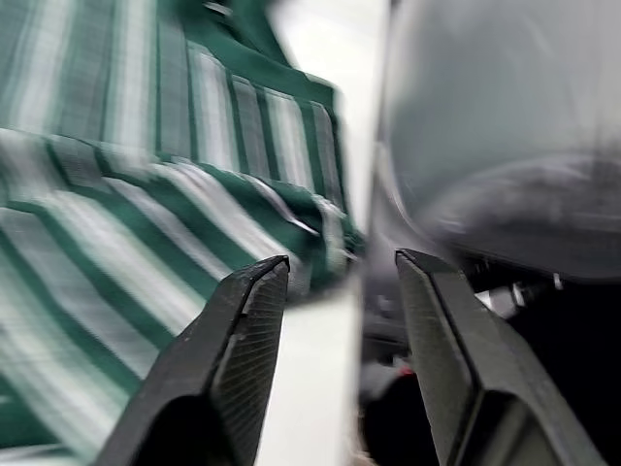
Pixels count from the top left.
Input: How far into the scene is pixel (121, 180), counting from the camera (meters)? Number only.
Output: 0.173
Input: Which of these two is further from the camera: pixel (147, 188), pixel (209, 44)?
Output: pixel (209, 44)
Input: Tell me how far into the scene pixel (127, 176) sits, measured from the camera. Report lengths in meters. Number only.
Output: 0.175
